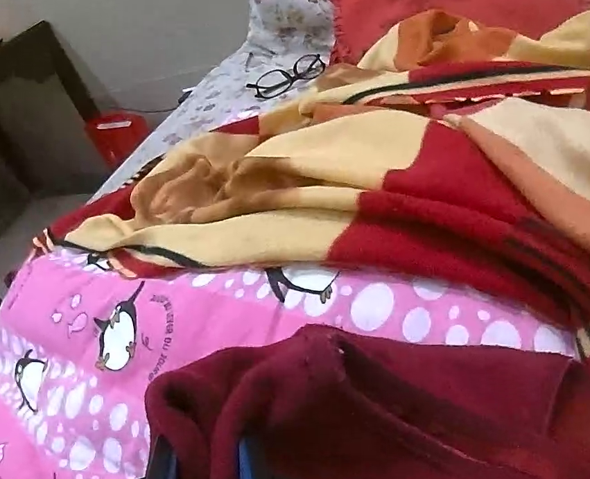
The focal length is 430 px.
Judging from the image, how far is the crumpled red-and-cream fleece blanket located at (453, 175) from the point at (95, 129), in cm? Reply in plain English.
The distance of the crumpled red-and-cream fleece blanket located at (453, 175) from the point at (95, 129) is about 149.6 cm.
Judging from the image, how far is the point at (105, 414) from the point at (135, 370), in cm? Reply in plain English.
The distance of the point at (105, 414) from the point at (135, 370) is about 3.2 cm.
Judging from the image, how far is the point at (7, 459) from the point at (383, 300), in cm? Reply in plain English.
The distance of the point at (7, 459) from the point at (383, 300) is about 25.6 cm.
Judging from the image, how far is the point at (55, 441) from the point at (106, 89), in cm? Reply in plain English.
The distance of the point at (55, 441) from the point at (106, 89) is about 151.6 cm.
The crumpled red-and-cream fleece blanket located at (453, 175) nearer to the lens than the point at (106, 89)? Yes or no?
yes
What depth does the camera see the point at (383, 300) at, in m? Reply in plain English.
From where the picture was taken, the point at (383, 300) is about 0.192 m away.
